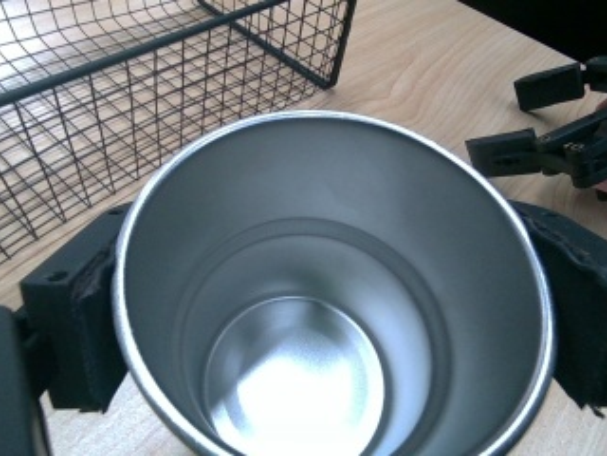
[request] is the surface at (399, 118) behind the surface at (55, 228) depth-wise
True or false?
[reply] True.
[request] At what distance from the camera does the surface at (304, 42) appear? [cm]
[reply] 31.5 cm.
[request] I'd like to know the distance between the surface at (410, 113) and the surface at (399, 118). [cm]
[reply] 1.2 cm.
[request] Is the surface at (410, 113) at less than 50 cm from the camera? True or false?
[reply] True.
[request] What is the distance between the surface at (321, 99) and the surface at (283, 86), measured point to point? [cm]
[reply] 2.8 cm.
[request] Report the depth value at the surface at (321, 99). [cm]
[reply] 28.0 cm.
